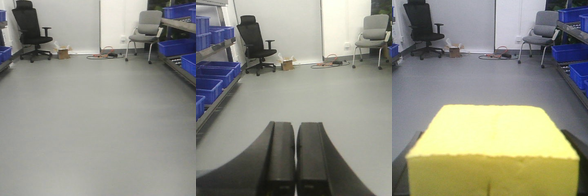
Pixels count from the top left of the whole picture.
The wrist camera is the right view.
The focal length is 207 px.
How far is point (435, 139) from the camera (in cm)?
7.7
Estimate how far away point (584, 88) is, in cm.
205.4
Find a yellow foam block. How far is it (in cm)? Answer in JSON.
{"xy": [491, 146], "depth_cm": 7.3}
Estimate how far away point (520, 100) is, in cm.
236.4
